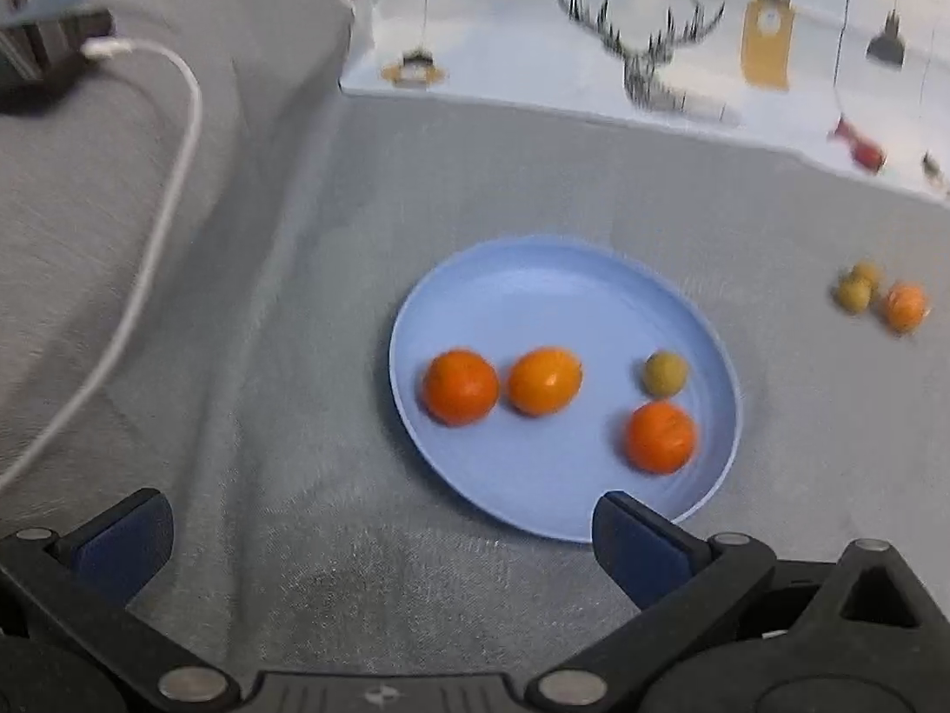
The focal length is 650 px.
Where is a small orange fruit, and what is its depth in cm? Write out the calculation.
Position in the image: (460, 389)
Edge pixels: (431, 415), (485, 361)
Span in the image = sqrt((485 - 431)^2 + (415 - 361)^2) = 76 px
Real span: about 3.7 cm
Distance from the camera = focal length * real span / span in the image = 650 * 3.7 / 76 = 31.6 cm
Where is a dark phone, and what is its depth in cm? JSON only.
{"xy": [16, 67], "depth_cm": 22.6}
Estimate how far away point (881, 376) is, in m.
0.351
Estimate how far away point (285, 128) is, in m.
0.385
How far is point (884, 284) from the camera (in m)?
0.407
